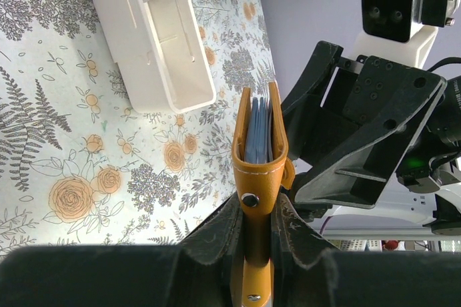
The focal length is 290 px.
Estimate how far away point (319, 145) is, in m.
0.25
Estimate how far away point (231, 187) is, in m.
0.52
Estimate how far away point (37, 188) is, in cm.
23.3
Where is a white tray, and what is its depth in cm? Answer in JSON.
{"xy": [151, 30], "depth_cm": 28.2}
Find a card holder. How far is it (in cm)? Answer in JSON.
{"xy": [261, 178], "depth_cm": 10.4}
